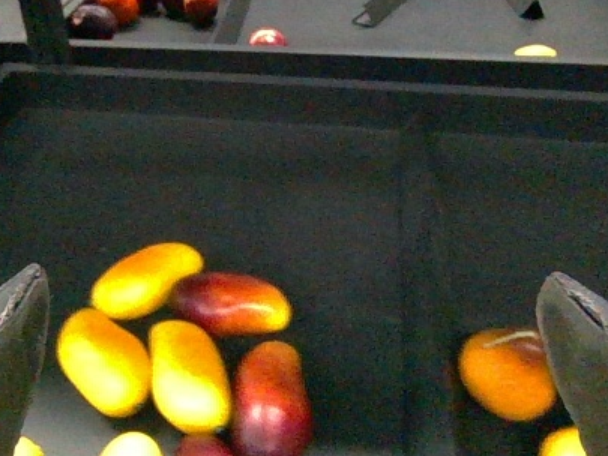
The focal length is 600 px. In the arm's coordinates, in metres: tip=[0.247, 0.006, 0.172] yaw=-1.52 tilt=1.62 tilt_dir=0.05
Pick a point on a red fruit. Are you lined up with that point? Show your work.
Red fruit: at (258, 434)
Going straight down, the gripper lands: below the image
Offset right in the image ≈ -0.008 m
Offset up in the image ≈ 0.240 m
Image right, in the arm's axes = (cos(yaw), sin(yaw)) = (cos(-1.52), sin(-1.52)) = (0.051, -0.999)
Image up, in the arm's axes = (-sin(yaw), cos(yaw)) = (0.999, 0.051)
Move = offset right * image right + offset up * image up = -0.008 * (0.051, -0.999) + 0.240 * (0.999, 0.051) = (0.239, 0.020) m
New position = tip + move = (0.247, 0.006) + (0.239, 0.020) = (0.486, 0.026) m
Length of the move = sqrt(0.239^2 + 0.020^2) = 0.240 m
Lined up (within 0.02 m)? 0.240 >= 0.02, so no
